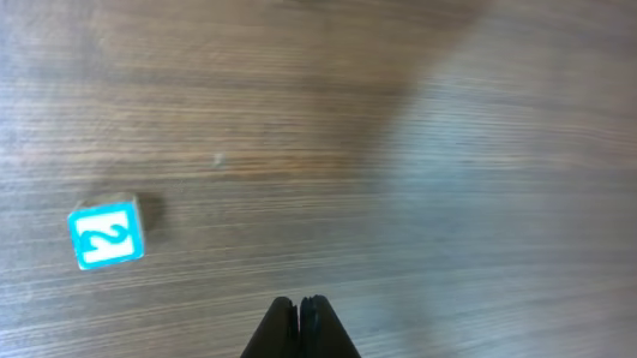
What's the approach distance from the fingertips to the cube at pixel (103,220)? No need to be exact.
0.09 metres

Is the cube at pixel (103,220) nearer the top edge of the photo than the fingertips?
Yes

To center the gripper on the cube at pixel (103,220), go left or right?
Left

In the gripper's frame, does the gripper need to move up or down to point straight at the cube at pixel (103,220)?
Down

